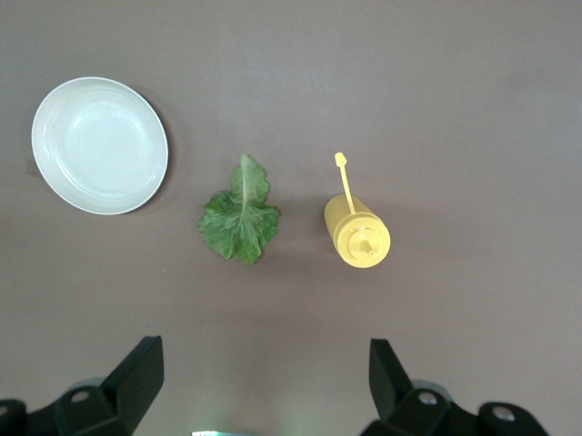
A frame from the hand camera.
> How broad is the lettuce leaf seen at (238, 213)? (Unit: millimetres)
~110 millimetres
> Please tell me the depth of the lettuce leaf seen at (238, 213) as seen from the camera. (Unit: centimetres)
~54.4 centimetres
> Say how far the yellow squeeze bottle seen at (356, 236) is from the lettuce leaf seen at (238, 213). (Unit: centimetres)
~21.7 centimetres
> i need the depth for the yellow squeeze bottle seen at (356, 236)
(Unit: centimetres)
~39.5 centimetres
